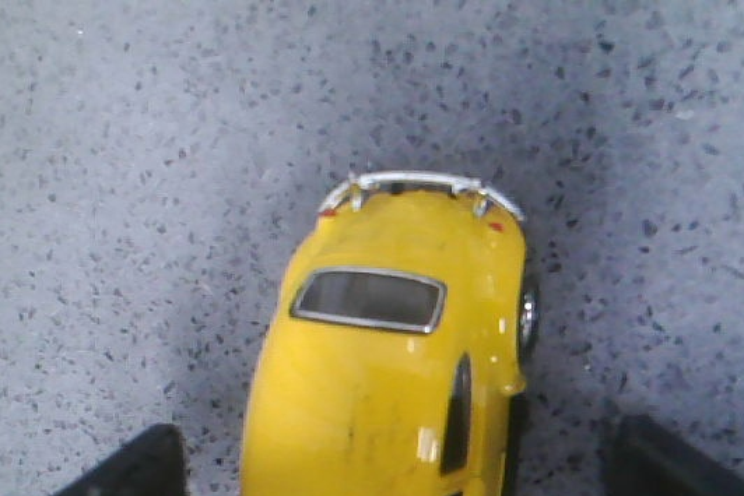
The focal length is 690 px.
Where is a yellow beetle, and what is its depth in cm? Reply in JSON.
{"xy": [386, 380], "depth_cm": 10.5}
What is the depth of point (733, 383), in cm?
12.1
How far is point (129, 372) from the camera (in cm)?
16.9
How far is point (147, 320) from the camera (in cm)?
16.7
